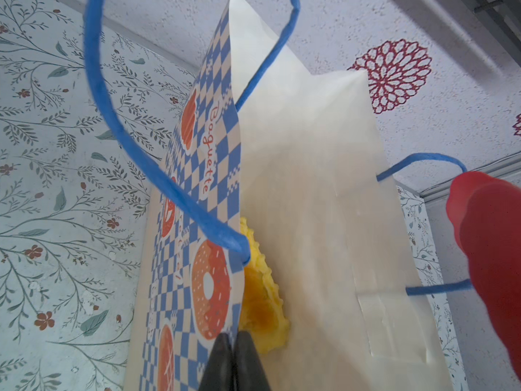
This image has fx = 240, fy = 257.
The horizontal offset in the image from the tool tip to the paper bag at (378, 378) is 9.3 centimetres to the right.
The up/down move of the end effector in its own frame that lines it up with the paper bag is 7.4 centimetres down.
Only counting the approach direction, the paper bag is forward of the fingertip plane by 3.0 centimetres.
